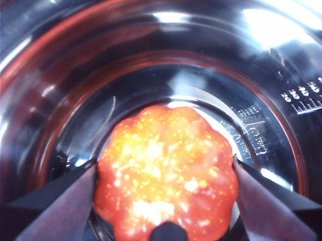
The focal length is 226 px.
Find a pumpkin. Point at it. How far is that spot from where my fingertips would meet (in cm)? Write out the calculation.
Where the fingertips would meet: pixel (164, 163), depth ≈ 13.4 cm
Pumpkin: pixel (165, 175), depth ≈ 9.6 cm
Ahead = object depth − fingertip depth = 9.6 − 13.4 = -3.8 cm
Right of the fingertips ≈ 0.1 cm
Down from the fingertips ≈ -0.2 cm
Total distance = √(ahead² + right² + down²) = √((-3.8)² + 0.1² + (-0.2)²) = 3.8 cm
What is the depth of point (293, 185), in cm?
14.9
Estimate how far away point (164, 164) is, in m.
0.099
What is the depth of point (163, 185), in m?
0.095
